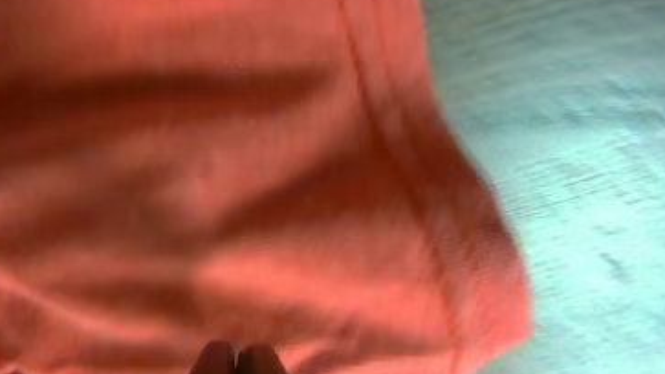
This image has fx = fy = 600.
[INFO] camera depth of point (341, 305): 0.142 m
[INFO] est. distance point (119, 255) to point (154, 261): 0.008 m
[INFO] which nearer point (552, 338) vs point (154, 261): Point (154, 261)
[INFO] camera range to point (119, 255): 0.130 m
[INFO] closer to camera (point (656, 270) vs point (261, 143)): Point (261, 143)
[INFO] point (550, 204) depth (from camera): 0.141 m
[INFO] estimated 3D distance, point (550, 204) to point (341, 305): 0.052 m
